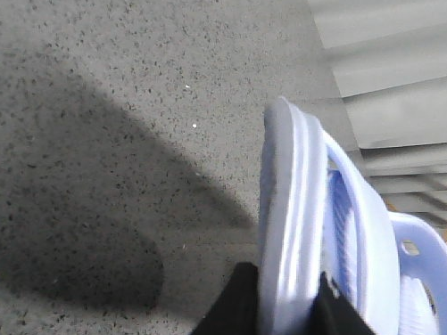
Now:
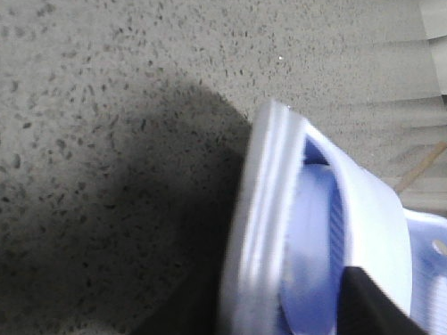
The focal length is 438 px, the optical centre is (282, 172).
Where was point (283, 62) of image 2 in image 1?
[189, 90]
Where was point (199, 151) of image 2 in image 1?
[108, 143]
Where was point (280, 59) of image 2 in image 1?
[187, 87]
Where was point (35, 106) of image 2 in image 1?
out of view
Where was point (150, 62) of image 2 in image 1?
[71, 70]
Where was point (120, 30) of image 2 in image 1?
[49, 45]
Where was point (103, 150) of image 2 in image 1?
[28, 124]
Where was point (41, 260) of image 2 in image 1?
out of view
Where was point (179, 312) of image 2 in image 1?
on the gripper
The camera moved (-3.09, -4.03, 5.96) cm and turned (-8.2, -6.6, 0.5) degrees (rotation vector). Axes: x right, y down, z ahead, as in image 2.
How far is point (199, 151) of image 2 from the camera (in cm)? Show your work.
Match in image 1: (108, 143)
Lens distortion: small
With the camera's turn undone = (108, 143) rotated by (8.2, 6.6, -0.5) degrees = (161, 83)
Disparity in y = 83 − 151 = -68 px
Pixels from centre = 83 − 172 = -89 px
Depth = (focal length × move down − pixels from centre × move ahead) ÷ disparity = (438 × (-4.03) − (-89) × 5.96) ÷ (-68) = (-1765.14 − (-530.44)) ÷ (-68) = -1234.7 ÷ (-68) = 18.2 cm
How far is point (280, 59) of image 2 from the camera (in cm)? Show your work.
Match in image 1: (187, 87)
Lens distortion: small
With the camera's turn undone = (187, 87) rotated by (8.2, 6.6, -0.5) degrees = (235, 22)
Disparity in x = 235 − 280 = -45 px
Pixels from centre = 235 − 282 = -47 px
Depth = (focal length × move right − pixels from centre × move ahead) ÷ disparity = (438 × (-3.09) − (-47) × 5.96) ÷ (-45) = (-1353.42 − (-280.12)) ÷ (-45) = -1073.3 ÷ (-45) = 23.9 cm
